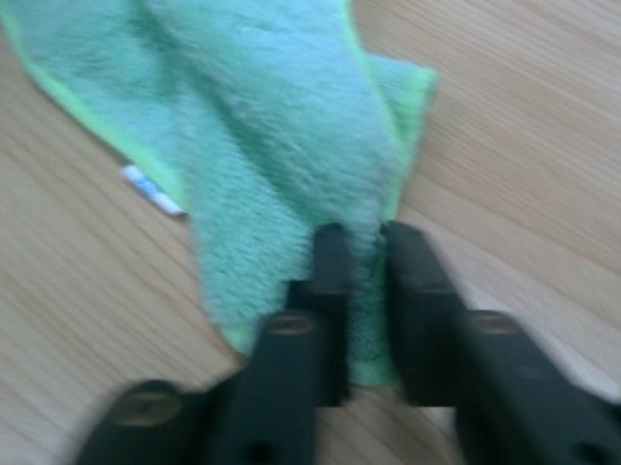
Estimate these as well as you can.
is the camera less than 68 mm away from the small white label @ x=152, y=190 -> No
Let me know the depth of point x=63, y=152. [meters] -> About 0.151 m from the camera.
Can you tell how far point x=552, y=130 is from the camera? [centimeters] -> That's 12.8 cm.
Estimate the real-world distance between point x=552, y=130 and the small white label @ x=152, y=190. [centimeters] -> Roughly 12.4 cm.
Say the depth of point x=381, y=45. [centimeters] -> Estimated at 15.3 cm.
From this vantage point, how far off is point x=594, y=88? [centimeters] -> It's roughly 13.3 cm from the lens.
